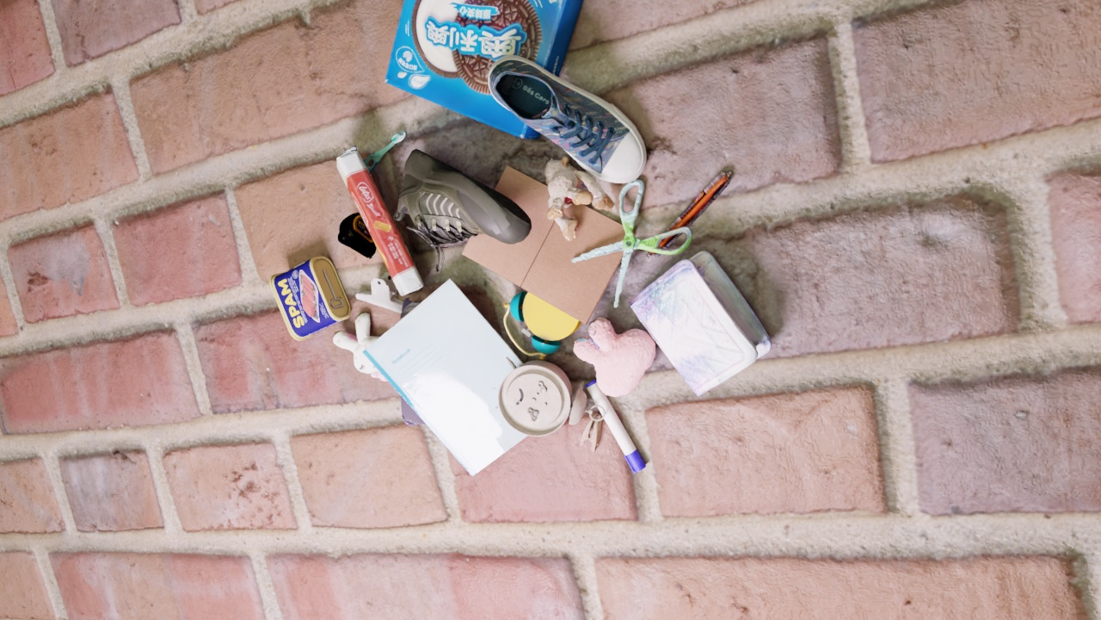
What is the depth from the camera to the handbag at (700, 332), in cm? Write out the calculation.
Edge pixels: (665, 272), (738, 373)
Real span parallel to the image plane ≈ 16.1 cm
Apparent span = √((738 − 665)² + (373 − 272)²) = 125 px
Focal length ≈ 790 px
Depth = focal length × real span / apparent span = 790 × 16.1 / 125 = 101.8 cm
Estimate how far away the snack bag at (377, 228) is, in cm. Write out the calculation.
Edge pixels: (343, 152), (413, 292)
Real span parallel to the image plane ≈ 23.3 cm
Apparent span = √((413 − 343)² + (292 − 152)²) = 157 px
Depth = focal length × real span / apparent span = 790 × 23.3 / 157 = 117.2 cm
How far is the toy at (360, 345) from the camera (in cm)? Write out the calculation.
Edge pixels: (360, 313), (385, 381)
Real span parallel to the image plane ≈ 11.7 cm
Apparent span = √((385 − 360)² + (381 − 313)²) = 72 px
Depth = focal length × real span / apparent span = 790 × 11.7 / 72 = 128.4 cm
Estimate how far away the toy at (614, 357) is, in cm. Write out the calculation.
Edge pixels: (577, 339), (636, 388)
Real span parallel to the image plane ≈ 10.4 cm
Apparent span = √((636 − 577)² + (388 − 339)²) = 77 px
Depth = focal length × real span / apparent span = 790 × 10.4 / 77 = 106.7 cm
